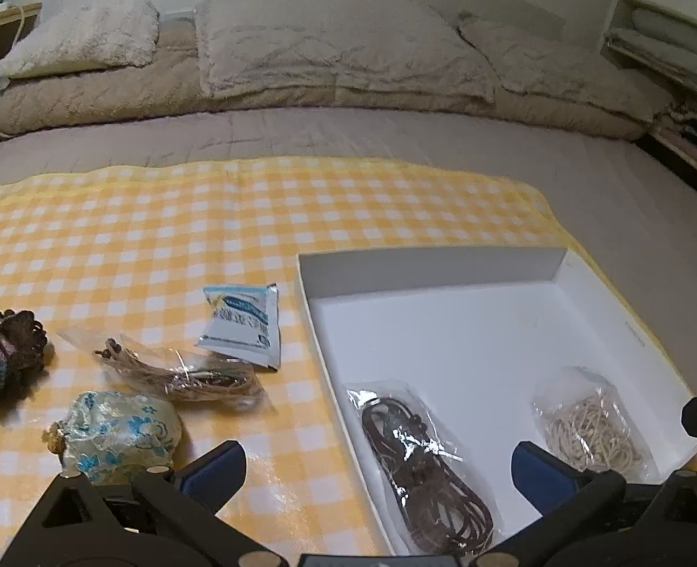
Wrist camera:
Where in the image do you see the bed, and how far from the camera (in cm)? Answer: (380, 135), 72 cm
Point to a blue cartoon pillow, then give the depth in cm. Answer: blue cartoon pillow not visible
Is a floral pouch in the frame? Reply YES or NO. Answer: YES
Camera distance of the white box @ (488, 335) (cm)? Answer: about 36 cm
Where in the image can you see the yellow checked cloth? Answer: (137, 227)
